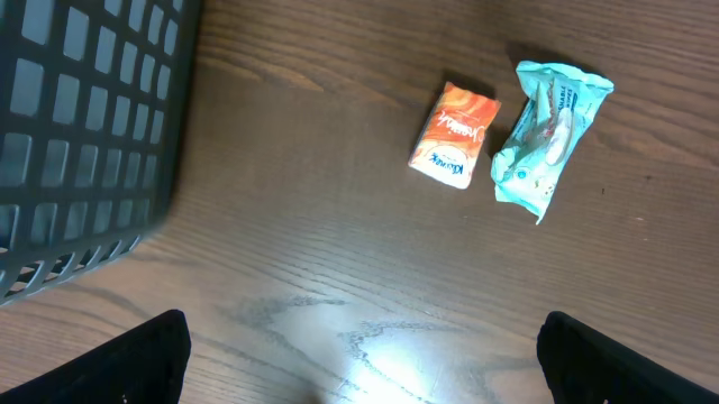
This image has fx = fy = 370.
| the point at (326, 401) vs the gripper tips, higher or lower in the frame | Lower. |
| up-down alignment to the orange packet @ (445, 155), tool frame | Down: 21 mm. |
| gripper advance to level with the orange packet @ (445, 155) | 204 mm. |
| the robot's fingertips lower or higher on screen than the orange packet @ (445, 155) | Lower. |
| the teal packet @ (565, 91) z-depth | 269 mm. |
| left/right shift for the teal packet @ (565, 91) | Right: 151 mm. |
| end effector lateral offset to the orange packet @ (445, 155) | Right: 66 mm. |
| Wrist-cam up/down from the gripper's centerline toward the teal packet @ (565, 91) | Up. |
